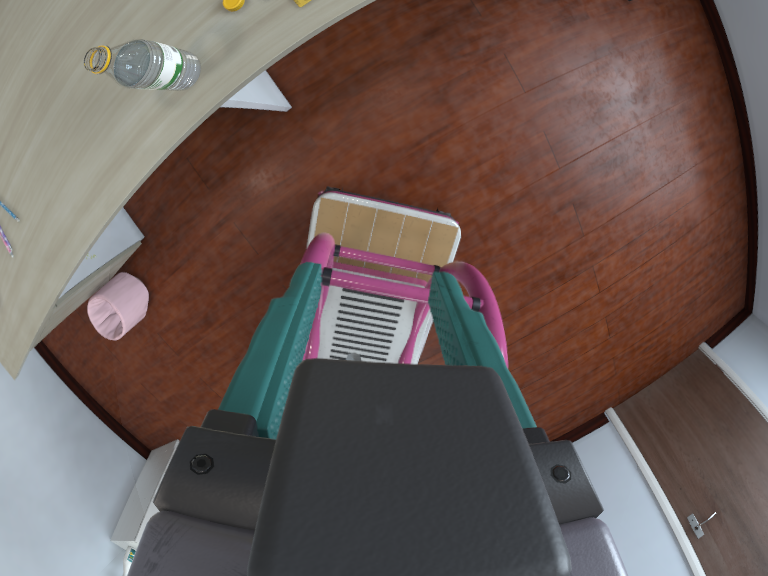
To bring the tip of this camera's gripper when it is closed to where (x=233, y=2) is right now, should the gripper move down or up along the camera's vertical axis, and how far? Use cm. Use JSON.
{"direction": "up", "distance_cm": 40.5}

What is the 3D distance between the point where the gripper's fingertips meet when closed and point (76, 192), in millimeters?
679

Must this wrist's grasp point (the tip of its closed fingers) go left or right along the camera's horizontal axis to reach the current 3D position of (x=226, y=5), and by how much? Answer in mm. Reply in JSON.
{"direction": "left", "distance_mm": 222}

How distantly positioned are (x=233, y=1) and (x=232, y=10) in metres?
0.015

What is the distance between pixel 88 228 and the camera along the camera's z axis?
501 mm

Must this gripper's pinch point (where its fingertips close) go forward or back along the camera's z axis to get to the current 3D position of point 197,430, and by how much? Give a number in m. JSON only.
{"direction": "back", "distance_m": 0.111}

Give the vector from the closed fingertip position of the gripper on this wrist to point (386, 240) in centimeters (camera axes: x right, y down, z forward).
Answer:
(1.2, -15.3, 96.8)

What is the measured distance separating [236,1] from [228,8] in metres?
0.015

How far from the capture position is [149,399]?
1.735 m

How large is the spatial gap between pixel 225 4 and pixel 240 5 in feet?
0.075

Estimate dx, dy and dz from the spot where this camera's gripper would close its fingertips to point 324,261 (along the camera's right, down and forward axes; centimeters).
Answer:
(-10.6, -4.6, 46.8)

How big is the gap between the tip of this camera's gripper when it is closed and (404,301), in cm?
98.7

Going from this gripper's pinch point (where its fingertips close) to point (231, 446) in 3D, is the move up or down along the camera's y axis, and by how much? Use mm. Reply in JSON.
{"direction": "down", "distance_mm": 32}

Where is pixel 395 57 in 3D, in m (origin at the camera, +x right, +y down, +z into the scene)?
(0.040, -0.795, 1.026)

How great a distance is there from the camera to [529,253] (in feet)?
4.507

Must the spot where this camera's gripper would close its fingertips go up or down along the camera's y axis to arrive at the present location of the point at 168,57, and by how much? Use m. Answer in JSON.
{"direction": "up", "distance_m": 0.284}

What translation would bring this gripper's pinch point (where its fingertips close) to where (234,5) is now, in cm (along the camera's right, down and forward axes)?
(-20.9, -40.0, 18.3)

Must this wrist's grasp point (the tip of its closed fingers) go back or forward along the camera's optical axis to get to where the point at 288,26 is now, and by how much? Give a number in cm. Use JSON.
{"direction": "forward", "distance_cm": 21.6}

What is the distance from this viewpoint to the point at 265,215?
1274 mm

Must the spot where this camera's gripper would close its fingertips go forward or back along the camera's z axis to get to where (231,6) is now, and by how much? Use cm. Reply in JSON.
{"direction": "forward", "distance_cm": 18.3}
